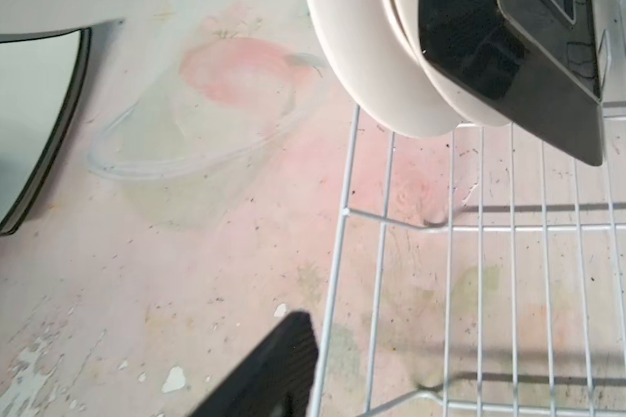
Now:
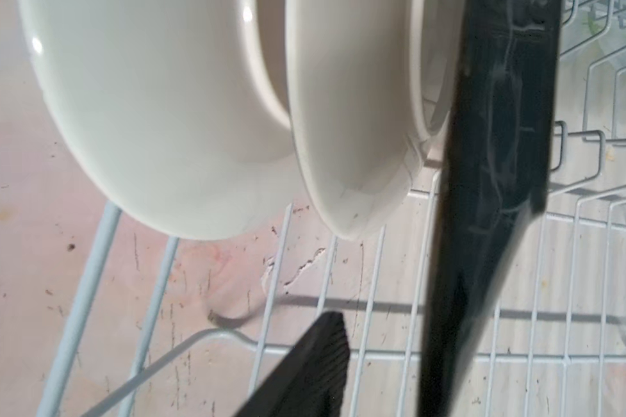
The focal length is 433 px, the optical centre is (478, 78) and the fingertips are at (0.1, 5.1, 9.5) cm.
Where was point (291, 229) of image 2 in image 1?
[459, 166]
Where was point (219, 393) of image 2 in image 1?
[437, 268]
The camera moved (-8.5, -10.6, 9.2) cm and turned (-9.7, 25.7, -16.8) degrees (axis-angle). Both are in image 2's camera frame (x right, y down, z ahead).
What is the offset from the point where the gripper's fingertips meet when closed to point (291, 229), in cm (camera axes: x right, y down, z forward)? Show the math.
Same point in image 1: (459, 166)
Lens distortion: small
With the camera's turn undone = (459, 166) rotated by (9.7, -25.7, 16.8) degrees = (233, 57)
Disparity in y = 57 − 229 = -172 px
Pixels from centre = 57 − 78 = -21 px
Depth = (focal length × move down − pixels from centre × move ahead) ÷ disparity = (433 × (-10.6) − (-21) × 9.2) ÷ (-172) = (-4589.8 − (-193.2)) ÷ (-172) = -4396.6 ÷ (-172) = 25.6 cm
Right of the camera ≈ -11.1 cm
Down from the camera ≈ 8.4 cm
From the fingertips = (right, down, depth) − fingertips = (-11.1, 8.4, 25.6) − (0.1, 5.1, 9.5) = (-11.2, 3.3, 16.1) cm
Between the fingers? no
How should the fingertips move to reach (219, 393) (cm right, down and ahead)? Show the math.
Same point in image 1: (437, 268)
Lens distortion: small
With the camera's turn undone = (437, 268) rotated by (9.7, -25.7, 16.8) degrees = (175, 159)
Disparity in y = 159 − 393 = -234 px
Pixels from centre = 159 − 78 = 81 px
Depth = (focal length × move down − pixels from centre × move ahead) ÷ disparity = (433 × (-10.6) − 81 × 9.2) ÷ (-234) = (-4589.8 − 745.2) ÷ (-234) = -5335 ÷ (-234) = 22.8 cm
Right of the camera ≈ -13.7 cm
Down from the camera ≈ 15.5 cm
From the fingertips = (right, down, depth) − fingertips = (-13.7, 15.5, 22.8) − (0.1, 5.1, 9.5) = (-13.8, 10.4, 13.3) cm
Between the fingers? no
